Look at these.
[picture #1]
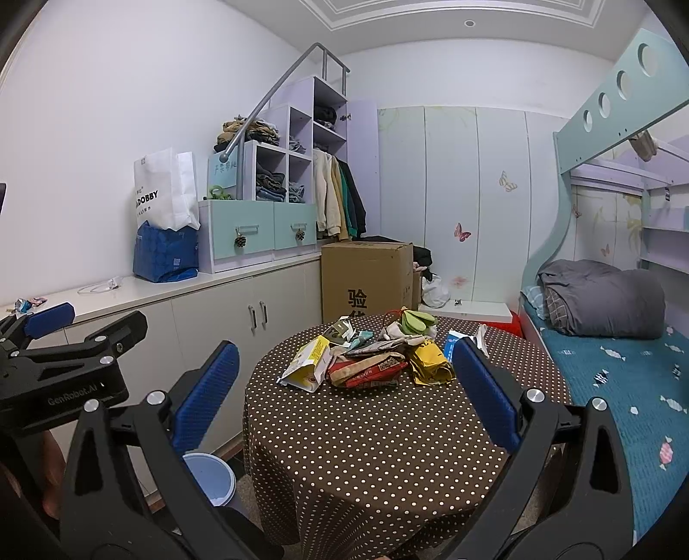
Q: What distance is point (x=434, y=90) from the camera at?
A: 1.673 m
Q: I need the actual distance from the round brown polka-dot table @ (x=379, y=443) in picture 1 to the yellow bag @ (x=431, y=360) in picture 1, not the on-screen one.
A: 0.165 m
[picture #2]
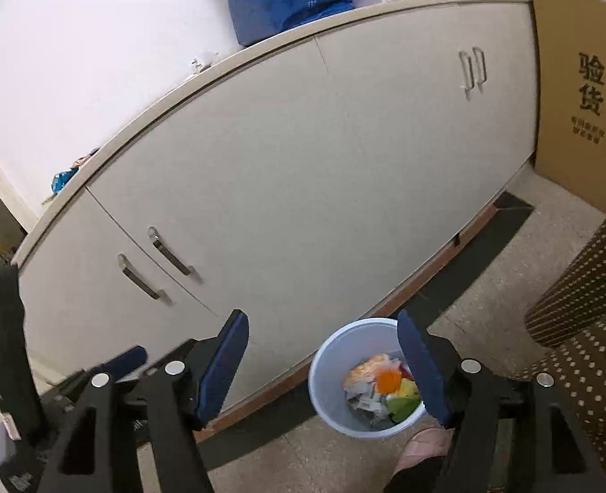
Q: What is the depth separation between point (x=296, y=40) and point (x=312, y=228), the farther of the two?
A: 0.190 m
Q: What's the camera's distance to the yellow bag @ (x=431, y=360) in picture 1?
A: 0.383 m
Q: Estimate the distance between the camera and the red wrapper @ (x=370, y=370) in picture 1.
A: 0.353 m
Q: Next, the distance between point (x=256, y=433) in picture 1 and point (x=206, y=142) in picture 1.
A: 1.455 m
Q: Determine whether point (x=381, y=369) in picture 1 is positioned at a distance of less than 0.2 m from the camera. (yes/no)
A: No
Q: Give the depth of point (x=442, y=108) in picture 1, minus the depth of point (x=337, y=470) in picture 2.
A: 1.117 m
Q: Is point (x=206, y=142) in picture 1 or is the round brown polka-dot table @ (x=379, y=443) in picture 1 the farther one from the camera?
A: Point (x=206, y=142) in picture 1
